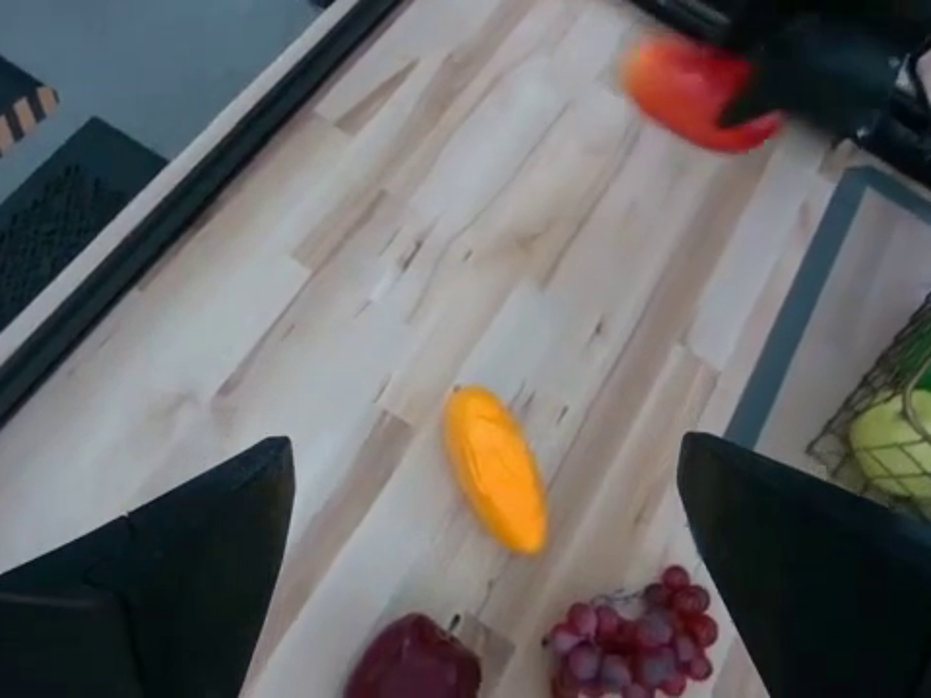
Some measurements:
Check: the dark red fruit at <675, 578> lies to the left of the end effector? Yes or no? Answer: no
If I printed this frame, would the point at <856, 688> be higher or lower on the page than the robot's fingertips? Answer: lower
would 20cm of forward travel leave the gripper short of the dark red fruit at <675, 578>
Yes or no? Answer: yes
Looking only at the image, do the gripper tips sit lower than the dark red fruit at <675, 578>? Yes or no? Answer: no
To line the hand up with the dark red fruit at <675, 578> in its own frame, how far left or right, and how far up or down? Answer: right 16.0cm, down 23.8cm
